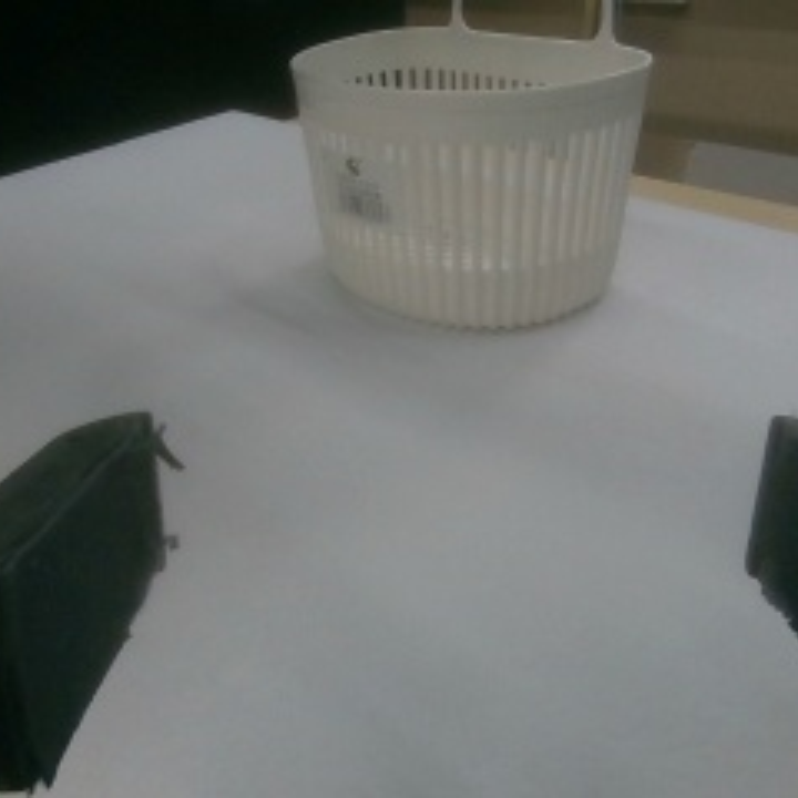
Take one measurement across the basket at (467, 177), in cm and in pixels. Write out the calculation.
Actual span ≈ 14.0 cm
Edges: (307, 164), (633, 164)
Span in pixels = 633 − 307 = 326 px
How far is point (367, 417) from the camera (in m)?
0.274
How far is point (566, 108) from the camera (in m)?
0.265
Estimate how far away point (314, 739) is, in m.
0.173
